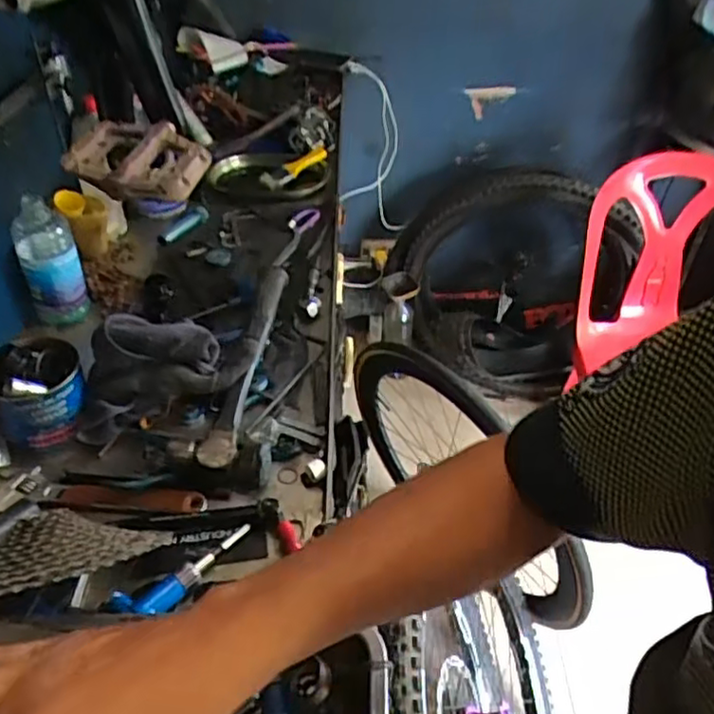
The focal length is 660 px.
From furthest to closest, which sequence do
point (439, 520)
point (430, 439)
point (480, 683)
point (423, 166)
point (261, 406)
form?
point (423, 166)
point (430, 439)
point (480, 683)
point (261, 406)
point (439, 520)

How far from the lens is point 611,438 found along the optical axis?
1.076 ft

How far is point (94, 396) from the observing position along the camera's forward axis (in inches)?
29.22

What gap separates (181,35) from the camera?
1560mm

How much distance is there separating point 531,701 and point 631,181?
1.085 metres

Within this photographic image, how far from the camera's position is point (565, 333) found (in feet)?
6.747

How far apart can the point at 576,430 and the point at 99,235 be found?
869 millimetres

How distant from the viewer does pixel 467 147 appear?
193.2 centimetres

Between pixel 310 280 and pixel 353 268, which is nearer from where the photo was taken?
pixel 310 280

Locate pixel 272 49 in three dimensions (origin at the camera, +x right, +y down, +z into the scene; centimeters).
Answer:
(-21.3, -77.6, 166.5)

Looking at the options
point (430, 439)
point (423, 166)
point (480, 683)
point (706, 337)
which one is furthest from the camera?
point (423, 166)

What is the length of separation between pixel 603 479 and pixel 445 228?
145.4cm

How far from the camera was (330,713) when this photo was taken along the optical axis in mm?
480

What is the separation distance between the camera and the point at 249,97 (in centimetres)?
164.2

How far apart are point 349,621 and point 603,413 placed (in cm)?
17.3

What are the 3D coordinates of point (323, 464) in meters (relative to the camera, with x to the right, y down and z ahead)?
(-0.036, 0.116, 0.712)

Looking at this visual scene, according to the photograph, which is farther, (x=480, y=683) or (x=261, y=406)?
(x=480, y=683)

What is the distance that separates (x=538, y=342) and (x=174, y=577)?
164.6 cm

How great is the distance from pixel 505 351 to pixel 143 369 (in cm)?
147.1

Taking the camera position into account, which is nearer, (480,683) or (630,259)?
(480,683)

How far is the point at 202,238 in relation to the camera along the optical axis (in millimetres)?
1086

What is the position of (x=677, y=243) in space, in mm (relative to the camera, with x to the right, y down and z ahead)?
(723, -257, 1480)

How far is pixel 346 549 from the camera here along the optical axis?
0.362 metres
